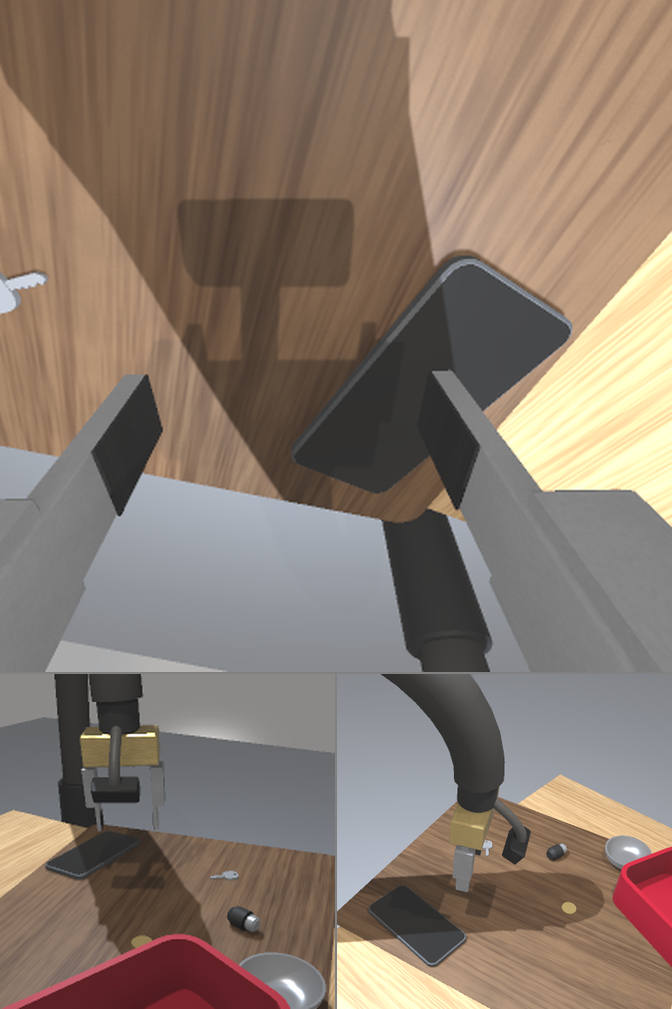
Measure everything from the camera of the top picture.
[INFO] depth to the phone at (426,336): 16.6 centimeters.
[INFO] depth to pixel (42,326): 15.4 centimeters.
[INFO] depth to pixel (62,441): 19.8 centimeters.
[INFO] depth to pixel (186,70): 10.9 centimeters.
